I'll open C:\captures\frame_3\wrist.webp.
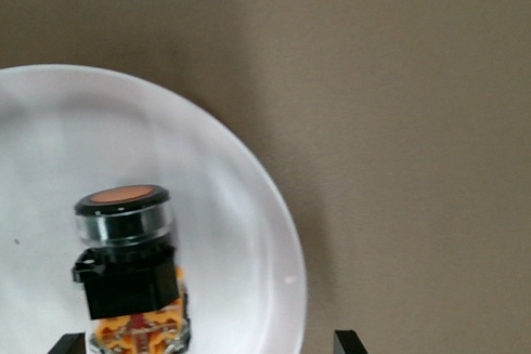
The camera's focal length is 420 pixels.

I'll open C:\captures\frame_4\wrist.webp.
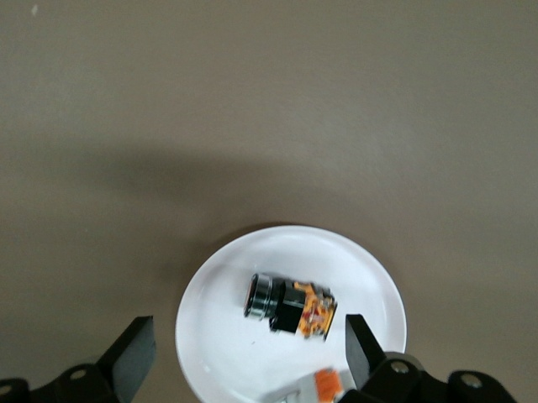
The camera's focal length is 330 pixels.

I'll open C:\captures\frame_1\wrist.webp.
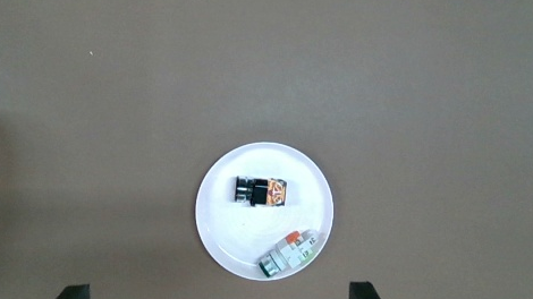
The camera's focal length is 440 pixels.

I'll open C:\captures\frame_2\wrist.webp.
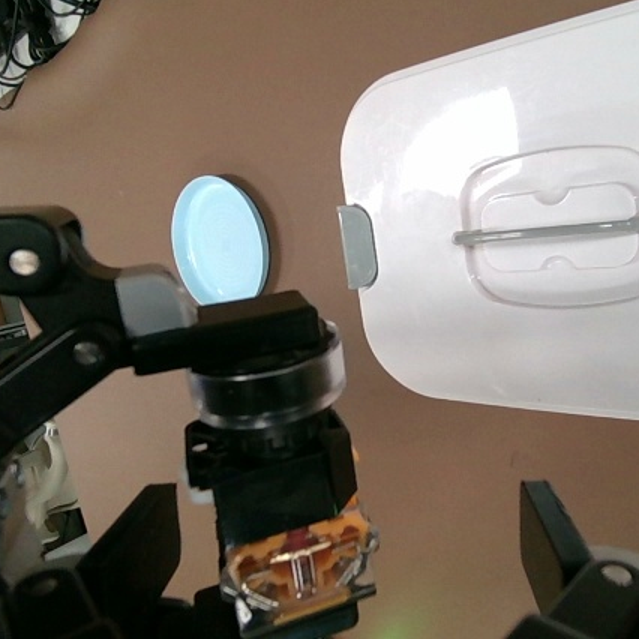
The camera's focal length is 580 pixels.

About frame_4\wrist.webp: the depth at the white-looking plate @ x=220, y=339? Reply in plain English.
The scene depth at the white-looking plate @ x=220, y=339 is 273 mm.
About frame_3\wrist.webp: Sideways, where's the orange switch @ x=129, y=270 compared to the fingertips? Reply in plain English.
To be in line with the orange switch @ x=129, y=270, the fingertips should slide 27 mm to the left.
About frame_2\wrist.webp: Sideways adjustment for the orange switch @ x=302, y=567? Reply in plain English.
The lateral offset of the orange switch @ x=302, y=567 from the gripper fingertips is 26 mm to the left.
